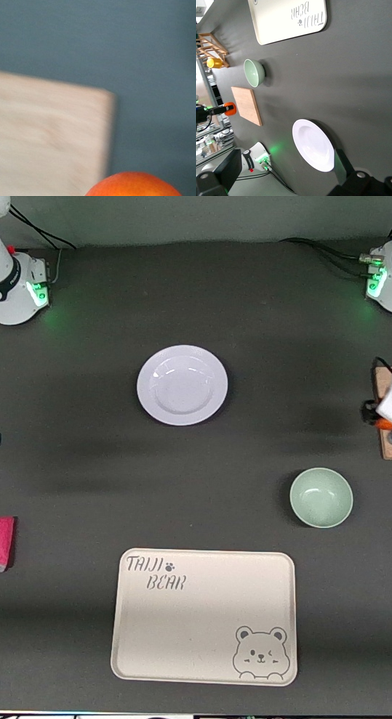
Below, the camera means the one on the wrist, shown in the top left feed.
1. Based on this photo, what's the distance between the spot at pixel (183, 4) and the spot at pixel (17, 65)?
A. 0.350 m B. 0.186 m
B.
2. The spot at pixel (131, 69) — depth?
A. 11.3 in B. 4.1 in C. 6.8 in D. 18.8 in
A.
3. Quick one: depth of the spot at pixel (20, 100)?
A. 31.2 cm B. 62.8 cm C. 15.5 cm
A.
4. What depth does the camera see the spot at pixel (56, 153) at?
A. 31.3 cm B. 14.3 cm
A.
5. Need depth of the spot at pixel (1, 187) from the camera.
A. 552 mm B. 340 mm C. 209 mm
B.
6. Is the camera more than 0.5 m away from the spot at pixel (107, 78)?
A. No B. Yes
A.
